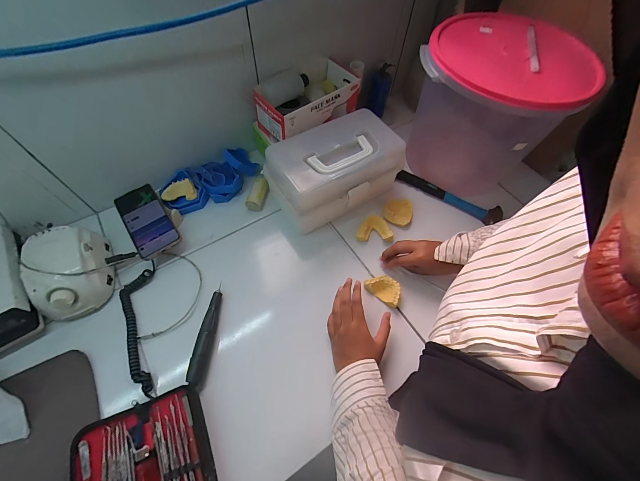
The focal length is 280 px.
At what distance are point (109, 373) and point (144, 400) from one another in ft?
0.26

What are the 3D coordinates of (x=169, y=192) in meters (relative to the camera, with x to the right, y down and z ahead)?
(-0.306, -0.097, 0.576)

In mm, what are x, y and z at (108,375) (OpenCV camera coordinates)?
(-330, 211, 442)

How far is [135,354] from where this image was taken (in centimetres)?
45.1

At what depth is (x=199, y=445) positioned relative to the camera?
383 mm

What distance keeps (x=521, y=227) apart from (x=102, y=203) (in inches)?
28.77

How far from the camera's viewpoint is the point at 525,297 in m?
0.22

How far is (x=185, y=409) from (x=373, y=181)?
1.616 feet

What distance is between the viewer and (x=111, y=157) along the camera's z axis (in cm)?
58.7

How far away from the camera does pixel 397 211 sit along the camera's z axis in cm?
59.8

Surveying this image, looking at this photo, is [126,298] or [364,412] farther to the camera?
[126,298]

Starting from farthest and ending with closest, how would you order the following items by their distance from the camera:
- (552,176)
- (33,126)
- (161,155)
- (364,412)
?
(552,176)
(161,155)
(33,126)
(364,412)

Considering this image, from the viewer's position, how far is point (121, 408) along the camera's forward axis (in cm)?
41.8

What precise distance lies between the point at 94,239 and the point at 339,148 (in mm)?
491

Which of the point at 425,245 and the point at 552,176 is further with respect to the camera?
the point at 552,176

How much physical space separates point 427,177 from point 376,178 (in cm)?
15.1

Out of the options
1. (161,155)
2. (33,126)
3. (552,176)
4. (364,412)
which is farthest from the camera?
(552,176)

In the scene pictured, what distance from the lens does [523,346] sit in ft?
0.62

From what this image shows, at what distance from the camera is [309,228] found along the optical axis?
0.57 meters

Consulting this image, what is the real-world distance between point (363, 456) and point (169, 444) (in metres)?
0.27

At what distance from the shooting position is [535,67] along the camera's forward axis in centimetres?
45.7

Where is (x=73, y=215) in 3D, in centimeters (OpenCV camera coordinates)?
(-48.0, -4.8, 55.1)

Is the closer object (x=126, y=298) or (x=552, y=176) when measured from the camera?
(x=126, y=298)
